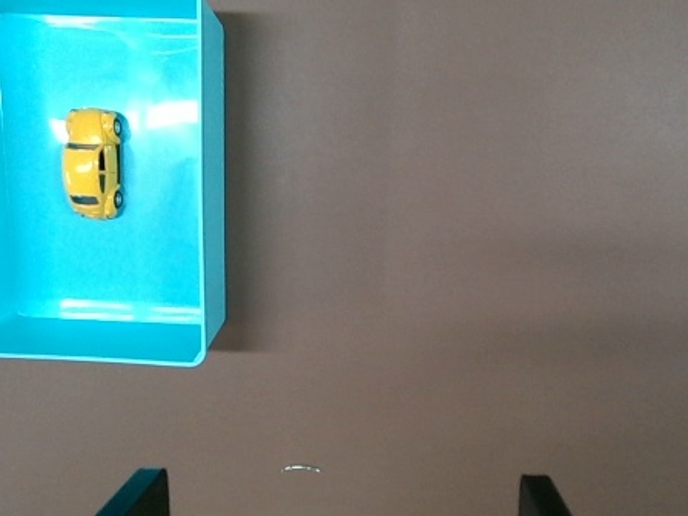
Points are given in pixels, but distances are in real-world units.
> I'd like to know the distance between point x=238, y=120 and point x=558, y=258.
34.5 cm
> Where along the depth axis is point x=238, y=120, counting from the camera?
59.3 cm
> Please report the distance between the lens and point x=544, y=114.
56.9 cm
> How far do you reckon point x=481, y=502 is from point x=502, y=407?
11.4 cm
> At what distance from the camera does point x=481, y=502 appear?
63.6 cm
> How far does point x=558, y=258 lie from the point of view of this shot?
58.9 cm
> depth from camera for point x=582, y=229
58.3 cm
